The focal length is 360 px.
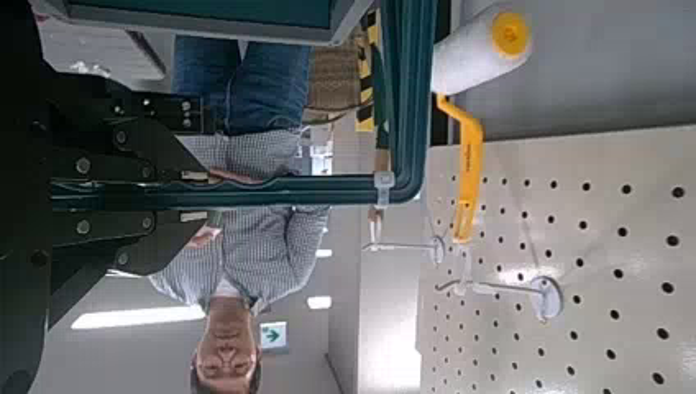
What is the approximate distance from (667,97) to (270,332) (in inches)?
143.26

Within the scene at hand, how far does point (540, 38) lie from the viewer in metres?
0.34

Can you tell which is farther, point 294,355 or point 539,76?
point 294,355

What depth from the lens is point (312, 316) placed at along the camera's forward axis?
3575 mm

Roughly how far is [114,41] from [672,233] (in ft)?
3.70

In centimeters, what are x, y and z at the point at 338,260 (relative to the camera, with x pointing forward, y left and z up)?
(294.2, 9.2, -48.7)

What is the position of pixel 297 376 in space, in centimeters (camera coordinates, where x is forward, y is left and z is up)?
(317.9, 46.8, -157.8)

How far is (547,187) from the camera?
0.985ft

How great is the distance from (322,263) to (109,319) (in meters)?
2.02

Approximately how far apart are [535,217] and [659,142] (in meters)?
0.11

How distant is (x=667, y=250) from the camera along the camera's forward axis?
0.21 m

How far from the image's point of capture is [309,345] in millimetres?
3512

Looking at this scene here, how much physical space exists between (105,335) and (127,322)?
0.20 metres

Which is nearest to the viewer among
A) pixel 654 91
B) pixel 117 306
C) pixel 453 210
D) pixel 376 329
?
pixel 654 91

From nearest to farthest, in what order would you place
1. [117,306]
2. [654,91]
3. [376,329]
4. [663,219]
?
[663,219] → [654,91] → [376,329] → [117,306]

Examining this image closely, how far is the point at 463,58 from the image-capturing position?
9.26 inches

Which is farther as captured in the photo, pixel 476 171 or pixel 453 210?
pixel 453 210

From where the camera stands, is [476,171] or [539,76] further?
[539,76]

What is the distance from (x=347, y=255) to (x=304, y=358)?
135.0 centimetres

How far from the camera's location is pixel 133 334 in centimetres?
319.2

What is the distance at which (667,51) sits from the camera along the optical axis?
0.24 meters

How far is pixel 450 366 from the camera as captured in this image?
0.44 metres

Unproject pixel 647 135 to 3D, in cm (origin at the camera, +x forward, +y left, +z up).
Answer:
(22.5, -19.0, 4.2)
